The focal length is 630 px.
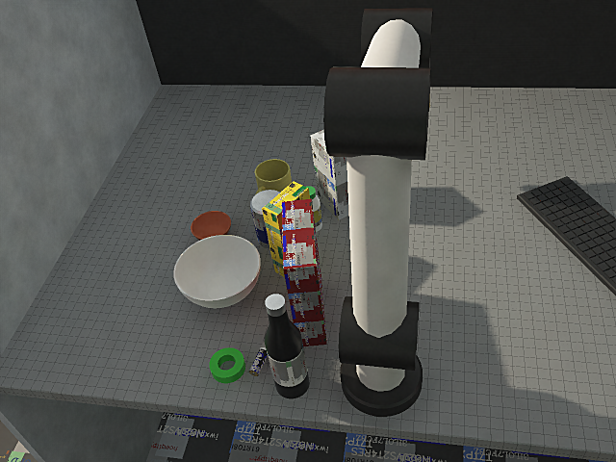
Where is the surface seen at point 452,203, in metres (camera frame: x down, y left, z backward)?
(-0.060, -0.318, -1.380)

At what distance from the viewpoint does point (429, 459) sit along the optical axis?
180.4 cm

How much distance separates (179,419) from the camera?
1971mm

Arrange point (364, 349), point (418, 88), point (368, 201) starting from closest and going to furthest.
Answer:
1. point (418, 88)
2. point (368, 201)
3. point (364, 349)

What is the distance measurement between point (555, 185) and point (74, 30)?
43.77 inches

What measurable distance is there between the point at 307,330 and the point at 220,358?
16.6 centimetres

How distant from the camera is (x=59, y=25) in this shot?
1.336 metres

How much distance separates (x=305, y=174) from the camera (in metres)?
1.497

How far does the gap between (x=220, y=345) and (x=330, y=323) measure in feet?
0.686

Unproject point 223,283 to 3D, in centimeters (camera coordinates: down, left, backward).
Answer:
(10.6, 17.1, -127.5)

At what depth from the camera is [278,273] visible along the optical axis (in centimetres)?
128.3

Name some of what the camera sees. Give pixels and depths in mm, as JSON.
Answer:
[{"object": "bottle", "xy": [285, 350], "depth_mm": 981}, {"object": "battery", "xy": [259, 361], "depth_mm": 1119}, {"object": "bowl", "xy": [218, 270], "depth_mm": 1296}, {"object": "box", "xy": [303, 270], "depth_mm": 1004}]

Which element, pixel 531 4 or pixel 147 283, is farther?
pixel 531 4

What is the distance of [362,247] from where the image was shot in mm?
838

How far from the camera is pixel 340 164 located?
50.15 inches

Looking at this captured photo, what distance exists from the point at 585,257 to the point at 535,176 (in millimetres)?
263

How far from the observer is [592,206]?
130.9cm

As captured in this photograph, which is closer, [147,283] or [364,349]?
[364,349]
